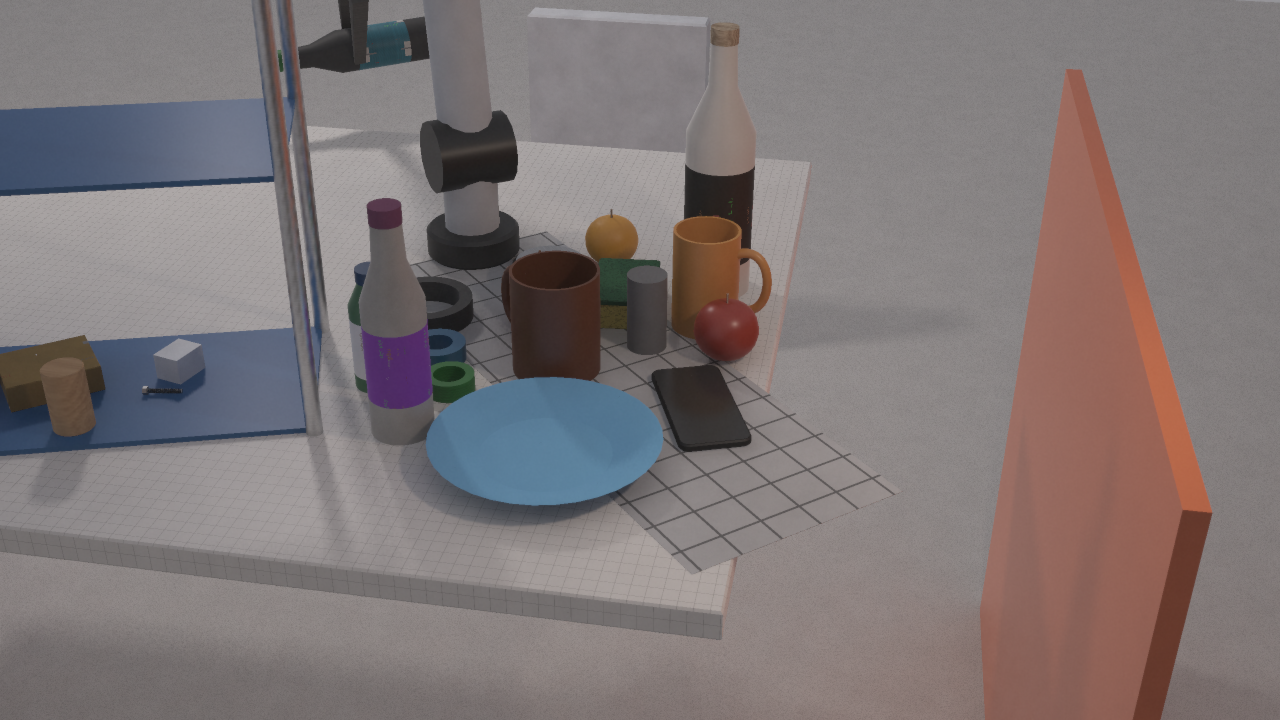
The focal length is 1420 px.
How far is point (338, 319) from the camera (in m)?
1.550
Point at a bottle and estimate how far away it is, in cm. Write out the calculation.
Position in the image: (394, 334)
Opposite edges: (361, 324), (426, 319)
Apparent size = sqrt((426 - 361)^2 + (324 - 319)^2) = 65 px
Actual size ≈ 5.8 cm
Depth = focal length * actual size / apparent size = 1420 * 5.8 / 65 = 126.7 cm
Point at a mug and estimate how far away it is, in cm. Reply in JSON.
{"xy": [709, 268], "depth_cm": 147.3}
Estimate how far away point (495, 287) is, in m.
1.620
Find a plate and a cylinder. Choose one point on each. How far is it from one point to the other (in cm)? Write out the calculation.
Plate: at (544, 441), depth ≈ 133.2 cm
Cylinder: at (68, 396), depth ≈ 131.1 cm
Offset across the image ≈ 43.9 cm
Depth offset = 133.2 - 131.1 = 2.1 cm
Straight-line distance = sqrt(offset across the image^2 + depth offset^2) = sqrt(43.9^2 + 2.1^2) = 44.0 cm
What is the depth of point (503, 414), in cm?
136.4
